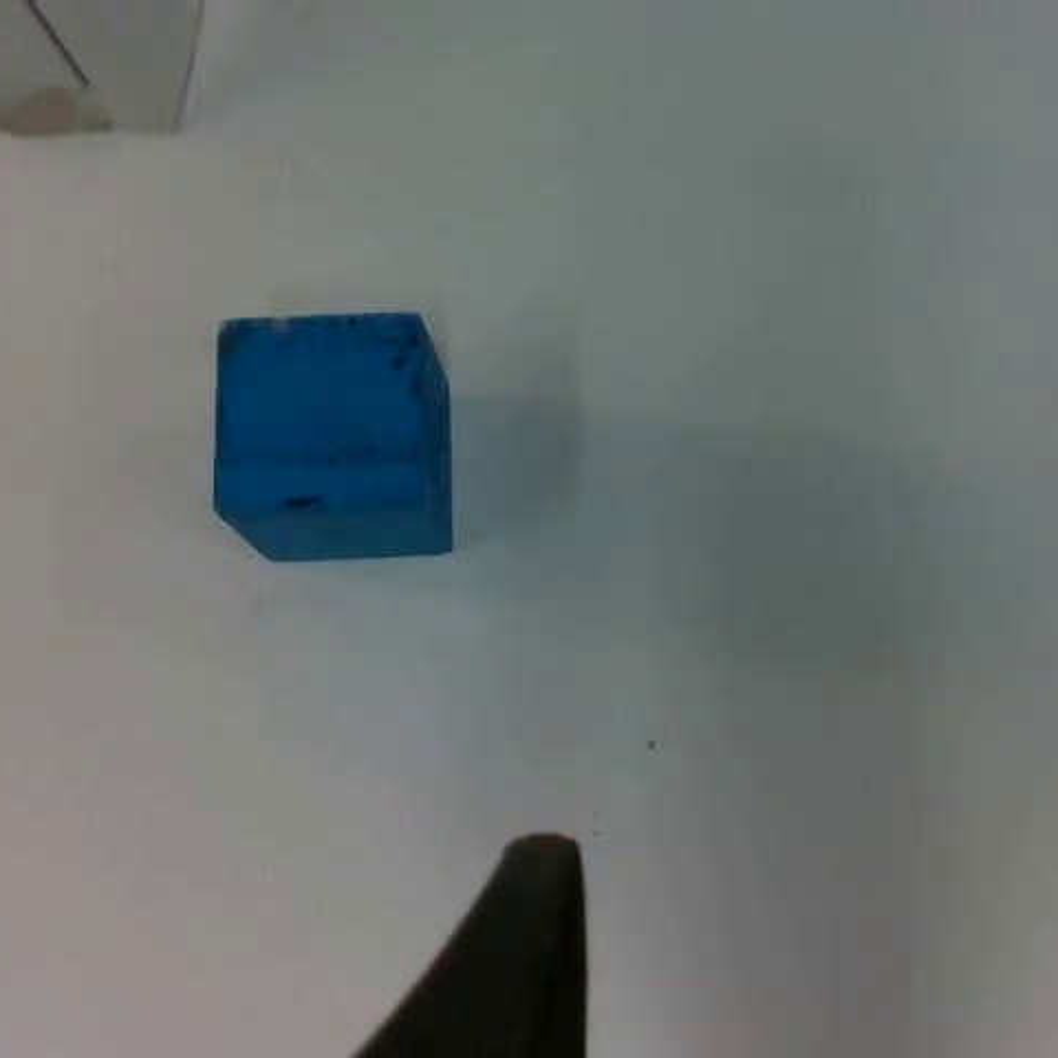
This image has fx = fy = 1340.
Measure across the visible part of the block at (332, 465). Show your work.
True span: about 6.5 cm
Endpoints: (329, 317), (335, 559)
Apparent span = sqrt((335 - 329)^2 + (559 - 317)^2) = 242 px
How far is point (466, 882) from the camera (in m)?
0.345
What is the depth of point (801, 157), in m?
0.398
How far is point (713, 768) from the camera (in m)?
0.352
